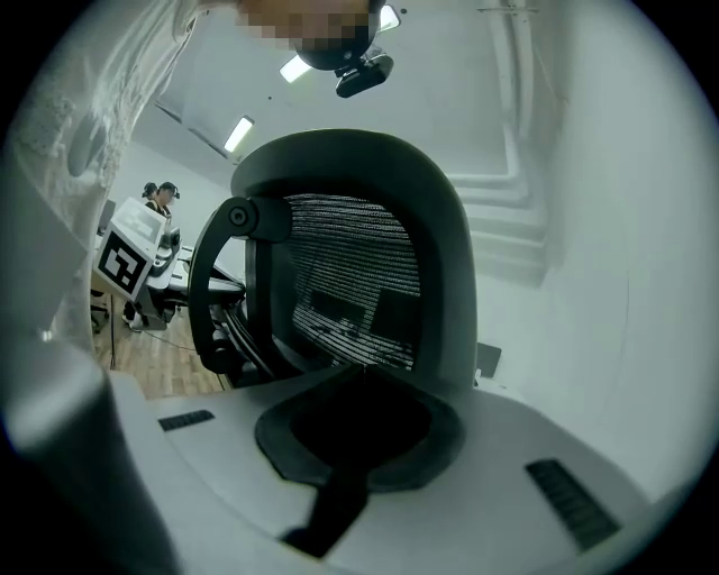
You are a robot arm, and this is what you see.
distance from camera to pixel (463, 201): 1.098m.
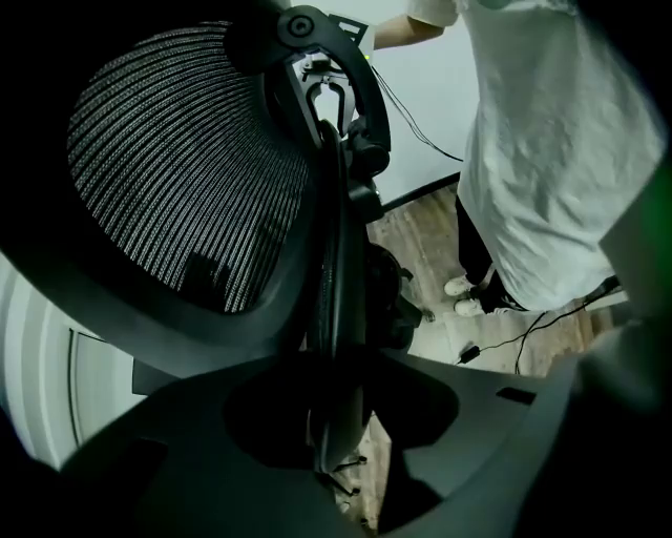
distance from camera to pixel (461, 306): 0.720m.
